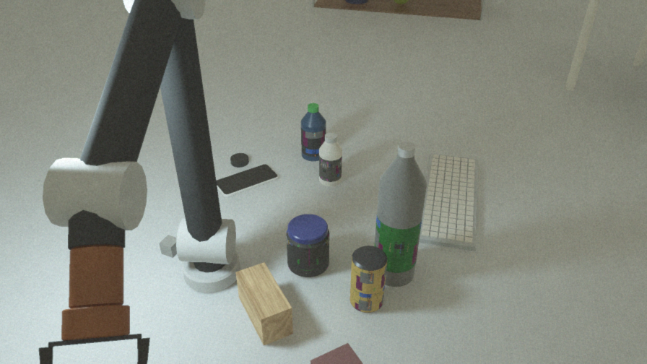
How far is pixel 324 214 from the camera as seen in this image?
4.309 feet

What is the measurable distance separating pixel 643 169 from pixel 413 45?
994 millimetres

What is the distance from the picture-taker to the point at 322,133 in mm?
1463

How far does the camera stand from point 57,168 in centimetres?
68.9

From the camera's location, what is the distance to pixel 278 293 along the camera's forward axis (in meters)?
1.017

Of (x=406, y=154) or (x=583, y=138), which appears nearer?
(x=406, y=154)

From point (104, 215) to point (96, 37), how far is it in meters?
1.793

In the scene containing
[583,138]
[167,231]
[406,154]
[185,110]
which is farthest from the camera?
[583,138]

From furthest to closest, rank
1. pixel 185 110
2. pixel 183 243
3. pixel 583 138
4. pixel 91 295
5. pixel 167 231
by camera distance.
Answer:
pixel 583 138
pixel 167 231
pixel 183 243
pixel 185 110
pixel 91 295

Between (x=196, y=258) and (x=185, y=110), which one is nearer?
(x=185, y=110)

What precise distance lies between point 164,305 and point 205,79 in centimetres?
102.9

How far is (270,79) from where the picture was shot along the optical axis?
191.5 cm

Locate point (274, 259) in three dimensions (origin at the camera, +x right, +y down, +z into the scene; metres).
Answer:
(-0.107, 0.168, 1.192)

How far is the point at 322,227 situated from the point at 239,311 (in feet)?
0.756

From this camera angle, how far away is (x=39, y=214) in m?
1.316

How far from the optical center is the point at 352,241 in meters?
1.240

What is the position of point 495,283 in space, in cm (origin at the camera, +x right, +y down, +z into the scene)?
(35.4, 20.9, 113.7)

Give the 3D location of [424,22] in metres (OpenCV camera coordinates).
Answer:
(0.434, -0.690, 2.383)

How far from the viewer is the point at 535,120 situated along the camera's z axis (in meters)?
1.690

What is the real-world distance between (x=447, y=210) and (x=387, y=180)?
353 millimetres

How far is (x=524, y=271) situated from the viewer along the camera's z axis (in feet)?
3.821

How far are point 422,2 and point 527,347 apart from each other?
1.937 meters
